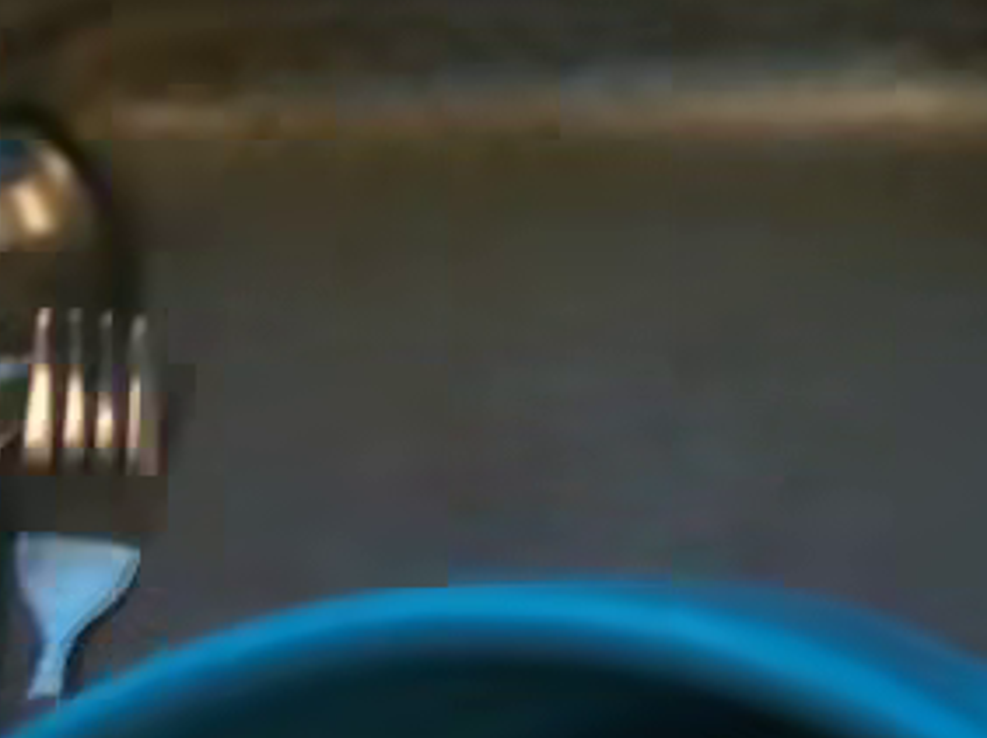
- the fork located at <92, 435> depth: 40cm.
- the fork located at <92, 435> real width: 3cm.
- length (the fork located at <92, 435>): 6cm.
